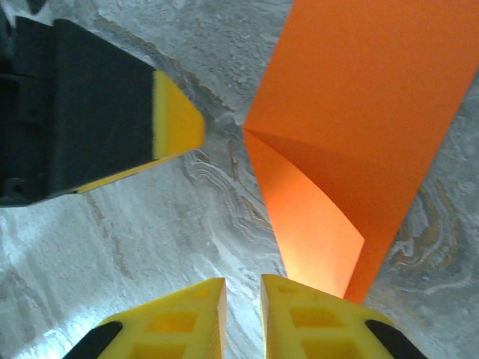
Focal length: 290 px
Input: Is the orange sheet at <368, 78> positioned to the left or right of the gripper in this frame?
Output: Should be right.
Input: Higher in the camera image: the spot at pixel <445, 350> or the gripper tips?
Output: The gripper tips are higher in the camera image.
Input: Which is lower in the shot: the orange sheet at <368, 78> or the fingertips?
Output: The fingertips are lower in the shot.
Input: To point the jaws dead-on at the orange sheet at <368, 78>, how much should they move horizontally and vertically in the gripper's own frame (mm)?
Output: The gripper should go 66 mm to the right and 55 mm up.
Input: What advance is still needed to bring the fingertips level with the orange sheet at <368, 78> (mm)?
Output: The orange sheet at <368, 78>: 89 mm.
